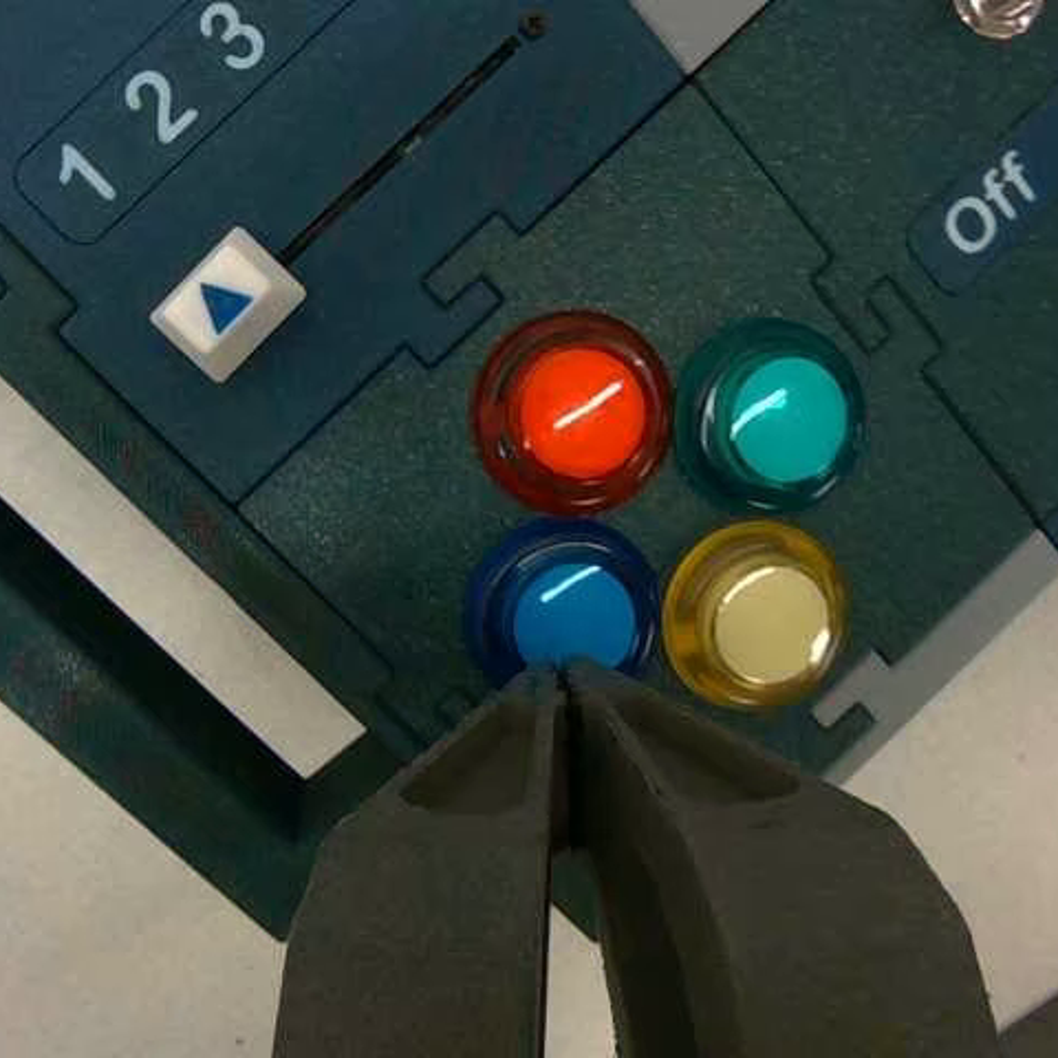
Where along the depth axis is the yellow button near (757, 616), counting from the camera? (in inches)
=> approximately 6.2 inches
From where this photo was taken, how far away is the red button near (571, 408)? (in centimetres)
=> approximately 14.8 centimetres
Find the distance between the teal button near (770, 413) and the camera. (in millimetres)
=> approximately 152 millimetres
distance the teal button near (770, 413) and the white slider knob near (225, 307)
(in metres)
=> approximately 0.085 metres
